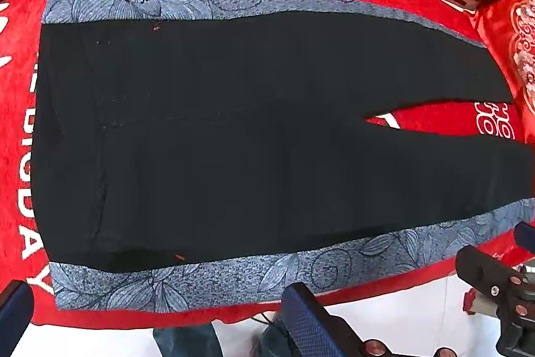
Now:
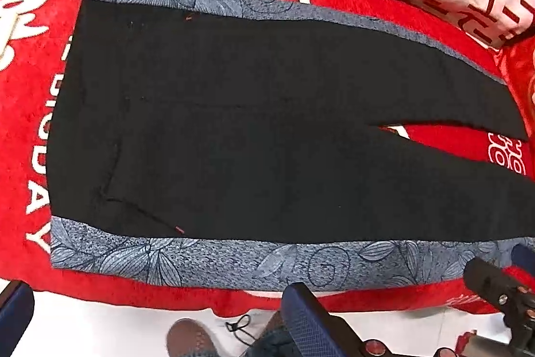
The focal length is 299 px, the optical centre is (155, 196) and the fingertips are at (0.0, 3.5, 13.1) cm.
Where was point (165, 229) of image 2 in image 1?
[165, 258]
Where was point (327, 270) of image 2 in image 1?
[330, 272]
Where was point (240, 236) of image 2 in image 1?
[241, 255]
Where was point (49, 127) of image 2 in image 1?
[29, 167]
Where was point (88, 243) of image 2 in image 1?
[91, 285]
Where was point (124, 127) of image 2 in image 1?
[106, 157]
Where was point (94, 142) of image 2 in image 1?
[78, 178]
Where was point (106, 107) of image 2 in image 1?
[84, 138]
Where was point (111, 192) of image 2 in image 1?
[104, 229]
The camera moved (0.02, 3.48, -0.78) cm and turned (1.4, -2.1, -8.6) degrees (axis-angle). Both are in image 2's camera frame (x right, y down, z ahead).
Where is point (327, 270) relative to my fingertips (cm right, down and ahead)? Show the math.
In image 1: (330, 272)
Lens distortion: too large to triangulate
Depth ≈ 25.9 cm
Right of the camera ≈ 17.4 cm
Down from the camera ≈ 7.5 cm
From the fingertips = (right, down, depth) - fingertips = (17.4, 7.5, 25.9) - (0.0, 3.5, 13.1) = (17.4, 4.0, 12.8) cm
Would the fingertips close on that exact spot? no
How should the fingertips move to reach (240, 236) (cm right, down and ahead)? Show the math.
In image 1: (241, 255)
Lens distortion: small
Without the rotation = (241, 255) rotated by (-1.4, 2.1, 8.6) degrees = (243, 277)
Disparity in y = 277 - 236 = 41 px
Pixels from centre = 277 - 196 = 81 px
Depth = (focal length · move down - pixels from centre · move ahead) / disparity = (299 · 3.48 - 81 · (-0.78)) / 41 = (1040.52 - (-63.18)) / 41 = 1103.7 / 41 = 26.9 cm
Right of the camera ≈ 7.9 cm
Down from the camera ≈ 3.8 cm
From the fingertips = (right, down, depth) - fingertips = (7.9, 3.8, 26.9) - (0.0, 3.5, 13.1) = (7.9, 0.3, 13.8) cm
Would the fingertips close on that exact spot? no
